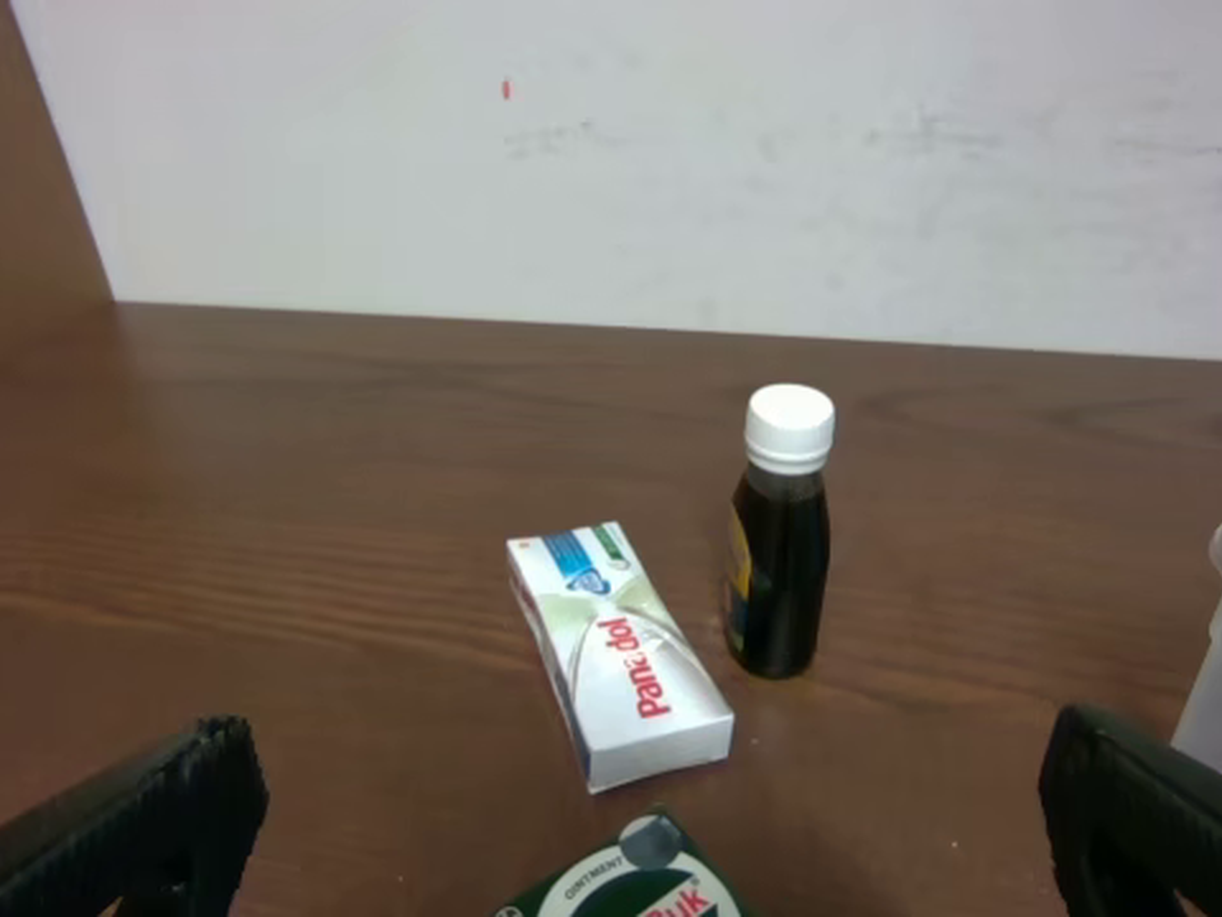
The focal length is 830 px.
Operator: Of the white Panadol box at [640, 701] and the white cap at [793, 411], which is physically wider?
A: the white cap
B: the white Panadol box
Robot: B
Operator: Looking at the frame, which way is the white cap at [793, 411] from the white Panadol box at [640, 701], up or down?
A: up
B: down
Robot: A
